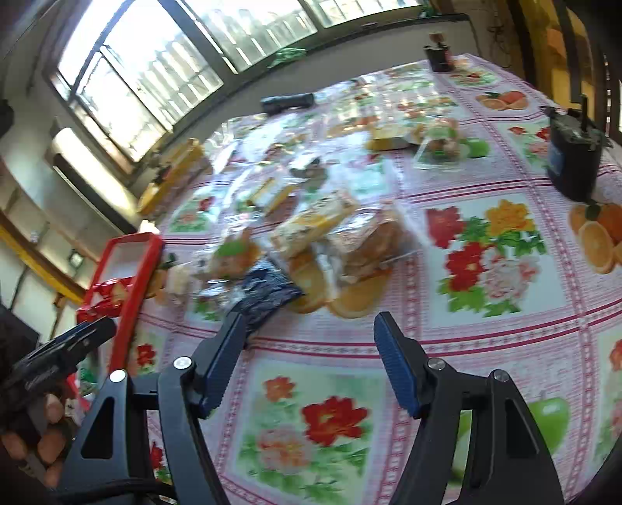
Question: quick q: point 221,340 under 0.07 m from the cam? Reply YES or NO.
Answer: NO

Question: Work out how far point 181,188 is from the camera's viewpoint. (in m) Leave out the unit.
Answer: 0.409

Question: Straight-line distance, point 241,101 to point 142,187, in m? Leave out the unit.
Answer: 1.257

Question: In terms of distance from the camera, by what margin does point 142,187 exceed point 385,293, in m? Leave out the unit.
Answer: 1.539

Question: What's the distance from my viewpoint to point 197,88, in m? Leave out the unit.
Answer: 1.238

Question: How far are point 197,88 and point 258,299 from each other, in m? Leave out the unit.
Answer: 1.771

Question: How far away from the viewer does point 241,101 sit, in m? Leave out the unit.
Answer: 1.118

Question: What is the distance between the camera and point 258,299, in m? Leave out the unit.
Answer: 0.177

